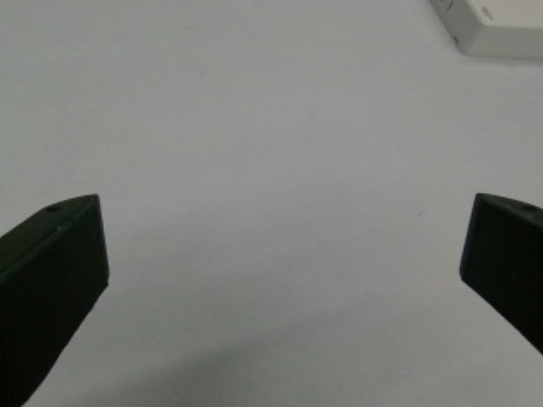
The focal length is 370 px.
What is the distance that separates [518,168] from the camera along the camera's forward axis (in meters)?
0.210

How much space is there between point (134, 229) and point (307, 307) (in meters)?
0.080

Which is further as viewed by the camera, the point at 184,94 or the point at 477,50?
the point at 477,50

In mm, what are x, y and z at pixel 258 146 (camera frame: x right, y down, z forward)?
(-7, -30, 192)

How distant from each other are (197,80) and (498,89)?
0.647ft

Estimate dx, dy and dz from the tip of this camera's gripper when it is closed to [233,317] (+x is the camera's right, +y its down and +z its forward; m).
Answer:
(-0.021, 0.037, 0.028)

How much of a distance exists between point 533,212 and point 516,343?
101mm

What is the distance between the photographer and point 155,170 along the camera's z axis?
0.174m

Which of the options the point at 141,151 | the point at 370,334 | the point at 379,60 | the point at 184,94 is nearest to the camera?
the point at 370,334

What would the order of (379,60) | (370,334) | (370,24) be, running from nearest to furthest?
(370,334) < (379,60) < (370,24)

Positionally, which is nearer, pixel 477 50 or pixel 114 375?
pixel 114 375

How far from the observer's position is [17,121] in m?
0.178

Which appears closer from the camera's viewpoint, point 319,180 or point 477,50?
point 319,180

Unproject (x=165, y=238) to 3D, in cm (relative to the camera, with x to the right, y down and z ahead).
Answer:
(-4.5, 1.5, 15.6)

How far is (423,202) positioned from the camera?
0.187 m

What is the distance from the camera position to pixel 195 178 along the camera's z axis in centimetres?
17.5

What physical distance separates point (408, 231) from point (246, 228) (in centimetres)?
7.6

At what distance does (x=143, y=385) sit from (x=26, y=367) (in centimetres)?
7.3

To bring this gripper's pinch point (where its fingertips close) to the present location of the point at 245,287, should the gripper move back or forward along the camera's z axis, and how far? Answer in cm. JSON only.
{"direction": "forward", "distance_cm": 3.6}

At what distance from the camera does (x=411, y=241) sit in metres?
0.173

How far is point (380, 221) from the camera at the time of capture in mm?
177

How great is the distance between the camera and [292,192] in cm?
17.9

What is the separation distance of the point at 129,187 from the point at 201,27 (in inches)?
5.20

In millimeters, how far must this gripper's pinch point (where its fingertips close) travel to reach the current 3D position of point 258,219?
55

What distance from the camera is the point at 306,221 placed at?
0.171 meters

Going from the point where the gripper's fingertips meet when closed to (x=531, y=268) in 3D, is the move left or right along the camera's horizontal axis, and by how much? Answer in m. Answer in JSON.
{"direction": "right", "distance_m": 0.048}

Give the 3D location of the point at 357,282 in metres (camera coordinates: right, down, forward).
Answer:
(0.036, 0.034, 0.158)
